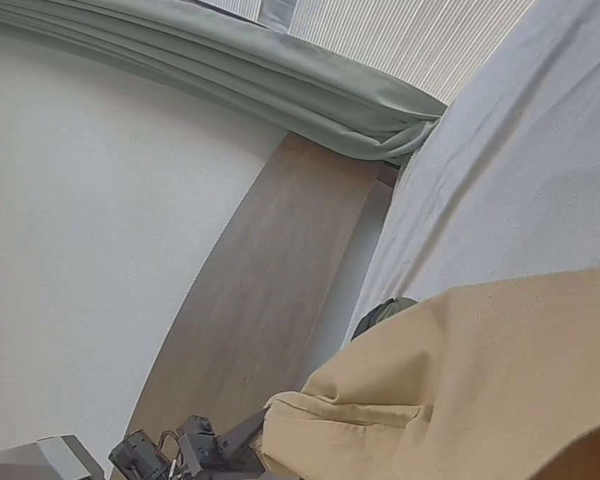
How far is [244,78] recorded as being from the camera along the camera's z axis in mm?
1392

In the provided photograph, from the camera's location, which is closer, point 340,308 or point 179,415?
point 179,415

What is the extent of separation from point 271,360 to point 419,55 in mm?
1127

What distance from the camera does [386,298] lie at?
2.524 ft

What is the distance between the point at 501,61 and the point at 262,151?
3.046ft

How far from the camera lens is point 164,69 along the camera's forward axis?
4.905 feet

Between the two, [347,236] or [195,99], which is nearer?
[347,236]

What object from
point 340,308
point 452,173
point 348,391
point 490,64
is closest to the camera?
point 348,391

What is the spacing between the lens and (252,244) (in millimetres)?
1245

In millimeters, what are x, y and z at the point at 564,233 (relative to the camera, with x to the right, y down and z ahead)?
(225, -14, 265)

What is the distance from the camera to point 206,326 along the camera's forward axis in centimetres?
109.3

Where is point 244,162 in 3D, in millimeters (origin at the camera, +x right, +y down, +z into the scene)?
(-213, -290, 1454)

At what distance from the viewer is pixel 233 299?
3.745 feet

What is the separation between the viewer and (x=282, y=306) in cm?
114.3

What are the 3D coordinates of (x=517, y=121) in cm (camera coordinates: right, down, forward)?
(31.6, -19.8, 49.3)

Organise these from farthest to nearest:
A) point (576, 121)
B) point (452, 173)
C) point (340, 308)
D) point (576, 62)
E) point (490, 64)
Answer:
point (340, 308), point (490, 64), point (452, 173), point (576, 62), point (576, 121)

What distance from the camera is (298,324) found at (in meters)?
1.116

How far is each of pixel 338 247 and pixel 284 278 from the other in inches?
8.57

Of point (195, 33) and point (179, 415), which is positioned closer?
point (179, 415)

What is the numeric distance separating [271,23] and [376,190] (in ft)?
2.496

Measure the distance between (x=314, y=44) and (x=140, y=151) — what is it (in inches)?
29.07

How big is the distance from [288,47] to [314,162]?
16.80 inches

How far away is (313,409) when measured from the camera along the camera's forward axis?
12.10 inches
